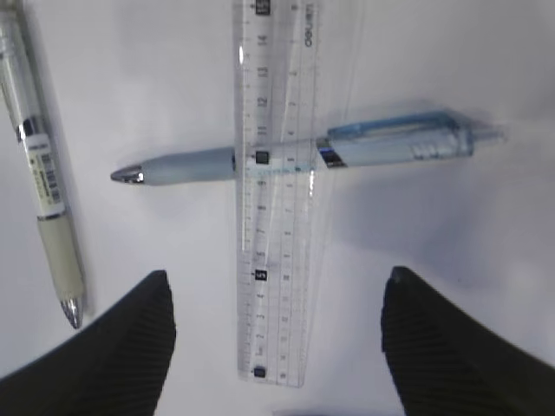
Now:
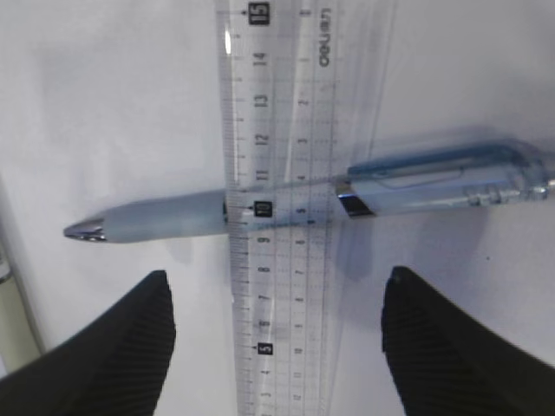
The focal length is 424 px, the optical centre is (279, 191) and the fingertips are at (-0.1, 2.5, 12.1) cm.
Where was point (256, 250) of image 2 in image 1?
[256, 192]
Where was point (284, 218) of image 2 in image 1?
[278, 166]
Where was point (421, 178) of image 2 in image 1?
[382, 138]
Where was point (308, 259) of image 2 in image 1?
[295, 199]
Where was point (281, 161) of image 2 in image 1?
[276, 119]
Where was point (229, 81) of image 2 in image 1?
[240, 56]
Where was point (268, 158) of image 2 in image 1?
[267, 116]
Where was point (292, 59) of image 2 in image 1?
[285, 41]
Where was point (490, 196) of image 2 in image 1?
[430, 152]
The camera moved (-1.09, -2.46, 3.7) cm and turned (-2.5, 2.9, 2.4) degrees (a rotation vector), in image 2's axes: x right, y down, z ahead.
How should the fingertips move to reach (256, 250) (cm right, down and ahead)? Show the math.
In image 1: (256, 192)
Lens distortion: small
Without the rotation = (256, 192) rotated by (2.5, -2.9, -2.4) degrees = (234, 175)
Disparity in y = 175 - 250 = -75 px
Pixels from centre = 175 - 191 = -16 px
Depth = (focal length * move down - pixels from centre * move ahead) / disparity = (424 * (-2.46) - (-16) * 3.7) / (-75) = (-1043.04 - (-59.2)) / (-75) = -983.84 / (-75) = 13.1 cm
Right of the camera = (x - centre x) * depth / focal length = (256 - 279) * 13.1 / 424 = -0.7 cm
Down from the camera = (y - centre y) * depth / focal length = (250 - 191) * 13.1 / 424 = 1.8 cm
From the fingertips = (right, down, depth) - fingertips = (-0.7, 1.8, 13.1) - (-0.1, 2.5, 12.1) = (-0.6, -0.7, 1.0) cm
Between the fingers? maybe
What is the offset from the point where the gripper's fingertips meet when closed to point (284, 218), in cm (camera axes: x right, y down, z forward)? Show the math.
In image 1: (278, 166)
Lens distortion: small
Without the rotation = (278, 166) rotated by (2.5, -2.9, -2.4) degrees = (255, 148)
Disparity in y = 148 - 218 = -70 px
Pixels from centre = 148 - 191 = -43 px
Depth = (focal length * move down - pixels from centre * move ahead) / disparity = (424 * (-2.46) - (-43) * 3.7) / (-70) = (-1043.04 - (-159.1)) / (-70) = -883.94 / (-70) = 12.6 cm
Right of the camera = (x - centre x) * depth / focal length = (284 - 279) * 12.6 / 424 = 0.1 cm
Down from the camera = (y - centre y) * depth / focal length = (218 - 191) * 12.6 / 424 = 0.8 cm
From the fingertips = (right, down, depth) - fingertips = (0.1, 0.8, 12.6) - (-0.1, 2.5, 12.1) = (0.2, -1.7, 0.5) cm
Between the fingers? maybe
